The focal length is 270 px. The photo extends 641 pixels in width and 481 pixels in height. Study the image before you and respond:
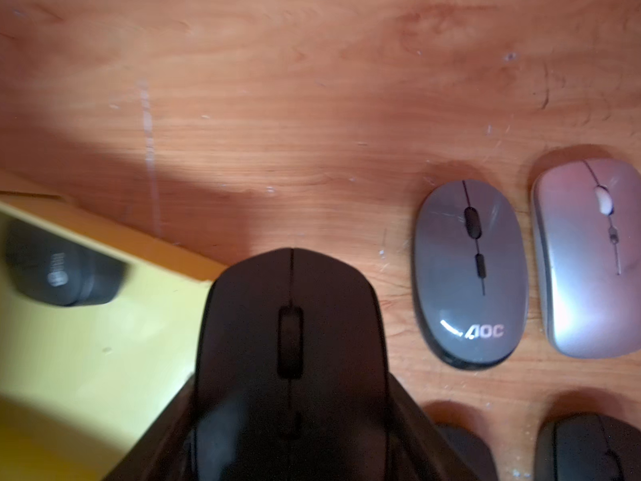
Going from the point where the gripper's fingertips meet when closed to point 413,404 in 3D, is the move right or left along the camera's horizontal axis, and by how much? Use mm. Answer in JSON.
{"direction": "right", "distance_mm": 36}

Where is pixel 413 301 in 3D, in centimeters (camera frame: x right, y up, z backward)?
(6.2, -3.9, -19.1)

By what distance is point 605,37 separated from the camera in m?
0.175

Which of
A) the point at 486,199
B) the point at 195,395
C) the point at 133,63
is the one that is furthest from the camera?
the point at 133,63

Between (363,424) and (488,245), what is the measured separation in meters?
0.129

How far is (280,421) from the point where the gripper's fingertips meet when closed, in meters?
0.025

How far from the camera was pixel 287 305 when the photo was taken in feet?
0.264

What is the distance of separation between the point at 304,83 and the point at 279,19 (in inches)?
1.79

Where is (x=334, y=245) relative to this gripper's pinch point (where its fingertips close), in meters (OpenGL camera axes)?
(0.018, 0.046, -0.095)

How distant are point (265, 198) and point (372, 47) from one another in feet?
0.388

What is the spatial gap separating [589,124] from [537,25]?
0.064 m

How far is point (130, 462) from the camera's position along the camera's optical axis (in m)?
0.057

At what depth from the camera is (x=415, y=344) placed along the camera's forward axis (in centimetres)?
19.3

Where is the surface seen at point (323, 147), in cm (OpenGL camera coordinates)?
(0.1, 6.0, -18.7)

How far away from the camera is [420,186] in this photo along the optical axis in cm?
18.6

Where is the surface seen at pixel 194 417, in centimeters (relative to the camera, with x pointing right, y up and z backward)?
(-3.5, -4.5, -7.1)

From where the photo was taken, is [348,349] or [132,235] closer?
[348,349]

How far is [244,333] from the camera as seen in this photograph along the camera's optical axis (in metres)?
0.077

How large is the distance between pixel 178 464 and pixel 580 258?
21.2 centimetres

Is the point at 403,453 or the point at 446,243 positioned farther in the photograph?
the point at 446,243

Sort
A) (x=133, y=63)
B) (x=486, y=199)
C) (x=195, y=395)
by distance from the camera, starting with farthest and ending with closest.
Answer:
(x=133, y=63) > (x=486, y=199) > (x=195, y=395)

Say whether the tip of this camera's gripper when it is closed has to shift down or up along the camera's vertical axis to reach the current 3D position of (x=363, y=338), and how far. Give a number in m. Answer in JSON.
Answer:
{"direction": "up", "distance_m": 0.023}

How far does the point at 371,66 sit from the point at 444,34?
4.8 centimetres

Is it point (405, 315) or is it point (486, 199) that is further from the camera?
point (405, 315)

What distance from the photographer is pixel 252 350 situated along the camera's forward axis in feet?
0.246

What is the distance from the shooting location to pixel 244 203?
0.630ft

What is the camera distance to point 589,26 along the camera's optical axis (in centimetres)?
17.5
